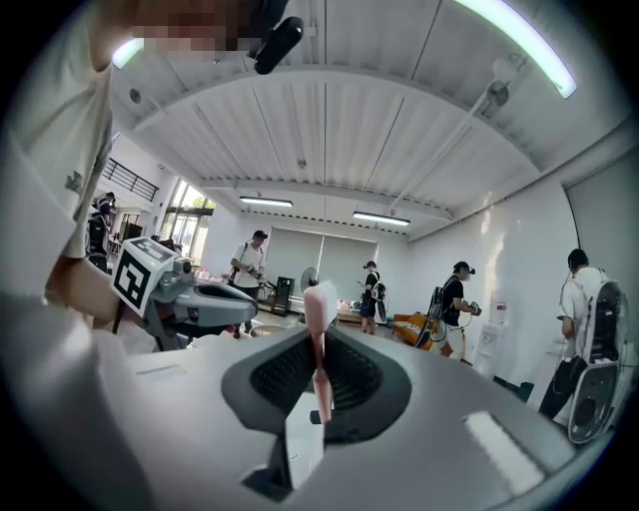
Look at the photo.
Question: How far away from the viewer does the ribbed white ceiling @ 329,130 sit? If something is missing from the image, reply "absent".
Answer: 4.6 feet

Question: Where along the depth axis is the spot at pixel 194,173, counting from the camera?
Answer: 7.8 feet

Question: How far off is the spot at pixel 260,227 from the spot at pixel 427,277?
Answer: 15.8 feet

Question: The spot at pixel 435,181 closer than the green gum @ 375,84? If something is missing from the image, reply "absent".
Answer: absent

